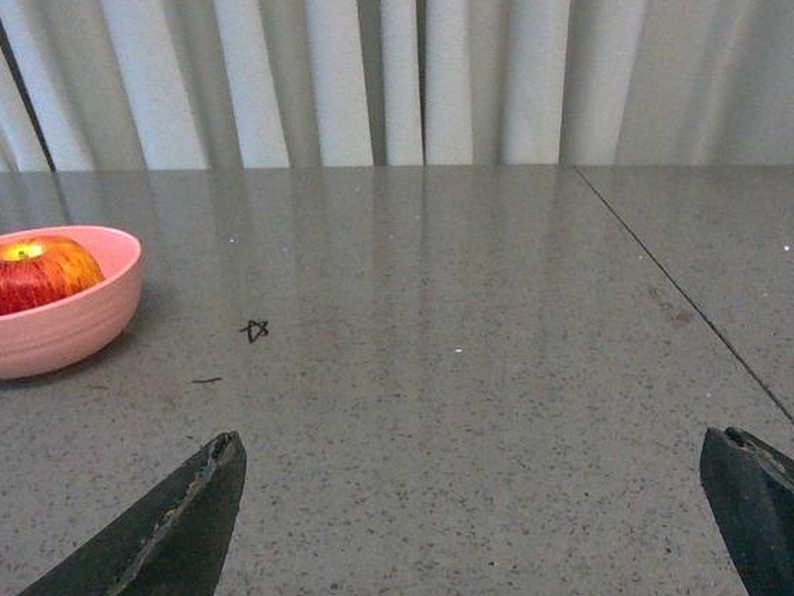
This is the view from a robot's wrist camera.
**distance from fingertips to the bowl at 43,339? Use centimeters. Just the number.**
28.5

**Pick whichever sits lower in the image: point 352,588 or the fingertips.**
Point 352,588

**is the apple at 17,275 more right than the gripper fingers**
No

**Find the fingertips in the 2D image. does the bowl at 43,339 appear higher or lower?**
Higher

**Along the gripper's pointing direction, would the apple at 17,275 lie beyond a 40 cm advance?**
No

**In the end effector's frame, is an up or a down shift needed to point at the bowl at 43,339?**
down

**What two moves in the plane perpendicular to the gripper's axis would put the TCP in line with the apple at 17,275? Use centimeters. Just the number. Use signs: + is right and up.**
[-24.0, -7.4]

